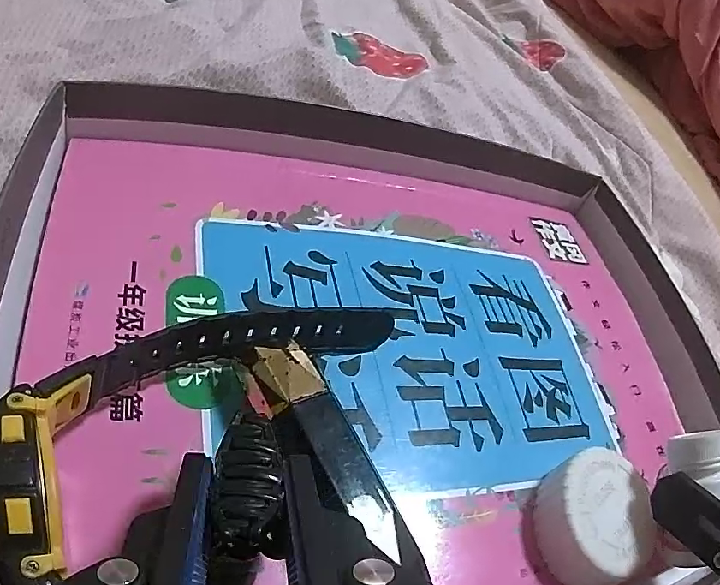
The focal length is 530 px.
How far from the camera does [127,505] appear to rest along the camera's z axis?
11.9 cm

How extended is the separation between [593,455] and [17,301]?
199 mm

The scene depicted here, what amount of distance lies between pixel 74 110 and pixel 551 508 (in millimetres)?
238

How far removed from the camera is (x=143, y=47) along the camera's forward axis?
252mm

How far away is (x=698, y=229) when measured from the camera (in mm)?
368

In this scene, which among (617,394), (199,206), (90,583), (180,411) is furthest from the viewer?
(617,394)

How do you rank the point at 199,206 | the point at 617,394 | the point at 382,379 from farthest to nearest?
the point at 617,394, the point at 199,206, the point at 382,379

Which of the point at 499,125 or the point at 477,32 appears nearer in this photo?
the point at 499,125

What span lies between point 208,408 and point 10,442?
0.07 m

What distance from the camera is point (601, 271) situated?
0.28 meters

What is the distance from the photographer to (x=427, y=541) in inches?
5.66

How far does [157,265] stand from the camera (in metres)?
0.17

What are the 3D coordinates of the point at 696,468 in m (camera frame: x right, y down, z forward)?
(0.119, 0.055, 0.148)

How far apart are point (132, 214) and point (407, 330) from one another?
11.2 centimetres

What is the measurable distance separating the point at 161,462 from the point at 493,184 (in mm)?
226

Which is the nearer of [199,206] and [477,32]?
[199,206]

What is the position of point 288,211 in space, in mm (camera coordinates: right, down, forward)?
(-29, -33, 216)

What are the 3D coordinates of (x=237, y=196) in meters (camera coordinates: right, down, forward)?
(-0.049, -0.040, 0.211)

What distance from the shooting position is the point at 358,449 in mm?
124

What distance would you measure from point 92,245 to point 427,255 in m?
0.14

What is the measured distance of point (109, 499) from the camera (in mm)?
118

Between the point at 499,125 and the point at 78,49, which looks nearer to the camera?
the point at 78,49

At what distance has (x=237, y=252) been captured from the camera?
0.19 meters
